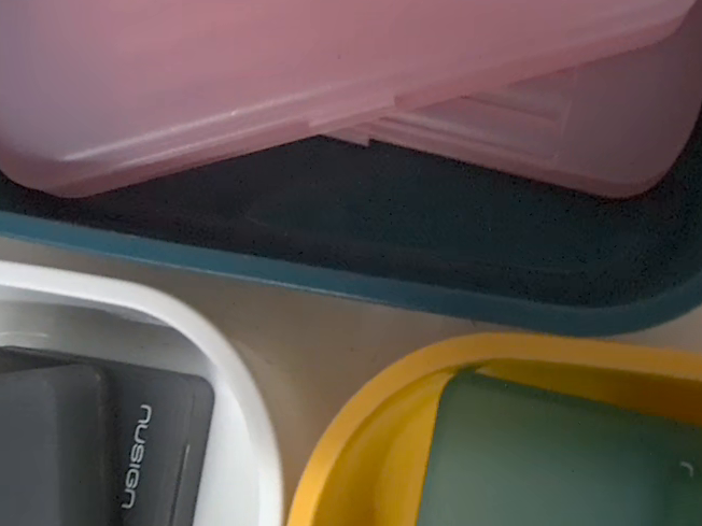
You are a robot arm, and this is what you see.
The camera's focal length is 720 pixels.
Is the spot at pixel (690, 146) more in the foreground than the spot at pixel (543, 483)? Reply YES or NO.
NO
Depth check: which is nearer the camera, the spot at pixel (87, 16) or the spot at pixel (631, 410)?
the spot at pixel (631, 410)
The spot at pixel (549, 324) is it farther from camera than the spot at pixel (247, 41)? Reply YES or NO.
NO
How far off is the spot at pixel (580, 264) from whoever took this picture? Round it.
22 cm
